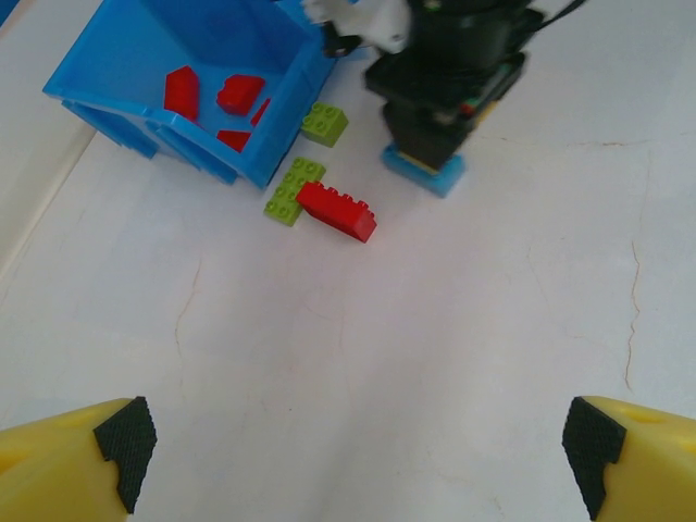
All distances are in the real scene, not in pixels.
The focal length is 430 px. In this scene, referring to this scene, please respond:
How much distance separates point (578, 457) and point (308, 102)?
37.4 centimetres

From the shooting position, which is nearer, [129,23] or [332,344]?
[332,344]

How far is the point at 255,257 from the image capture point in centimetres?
39.1

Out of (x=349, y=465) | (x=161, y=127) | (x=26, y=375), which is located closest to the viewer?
(x=349, y=465)

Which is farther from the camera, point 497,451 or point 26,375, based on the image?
point 26,375

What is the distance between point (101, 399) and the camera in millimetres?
398

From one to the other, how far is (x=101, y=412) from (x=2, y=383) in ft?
1.661

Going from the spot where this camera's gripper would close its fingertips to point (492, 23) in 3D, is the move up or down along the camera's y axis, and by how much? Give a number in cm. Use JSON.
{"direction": "up", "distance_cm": 15.3}

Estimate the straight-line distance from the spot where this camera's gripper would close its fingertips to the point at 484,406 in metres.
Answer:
0.214

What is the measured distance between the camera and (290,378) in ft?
1.102

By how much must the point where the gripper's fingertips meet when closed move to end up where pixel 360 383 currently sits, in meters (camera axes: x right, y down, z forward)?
(0.007, 0.056, 0.221)

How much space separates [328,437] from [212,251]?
20.7 centimetres

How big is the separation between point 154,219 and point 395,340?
30.0 cm

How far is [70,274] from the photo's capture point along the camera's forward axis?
0.479 m

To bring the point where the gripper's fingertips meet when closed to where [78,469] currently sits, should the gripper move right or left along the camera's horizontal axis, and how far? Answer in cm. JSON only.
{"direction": "left", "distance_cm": 4.7}

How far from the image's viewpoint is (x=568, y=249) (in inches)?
11.62

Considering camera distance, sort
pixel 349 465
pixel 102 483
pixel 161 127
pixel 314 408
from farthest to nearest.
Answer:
pixel 161 127 > pixel 314 408 > pixel 349 465 > pixel 102 483

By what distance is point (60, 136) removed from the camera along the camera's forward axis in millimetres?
556

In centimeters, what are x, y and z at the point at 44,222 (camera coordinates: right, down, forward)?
(-38.3, -4.8, 53.3)

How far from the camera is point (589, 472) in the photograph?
0.085m

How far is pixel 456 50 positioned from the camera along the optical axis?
0.733 ft

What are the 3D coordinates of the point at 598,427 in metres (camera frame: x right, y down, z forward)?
(0.048, 0.032, 0.081)

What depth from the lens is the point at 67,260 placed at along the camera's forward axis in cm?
48.9

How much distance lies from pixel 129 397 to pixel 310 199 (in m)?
0.245

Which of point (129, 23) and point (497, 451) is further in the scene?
point (129, 23)

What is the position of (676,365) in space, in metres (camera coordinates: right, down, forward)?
(0.194, 0.062, 0.250)

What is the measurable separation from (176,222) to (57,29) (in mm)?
310
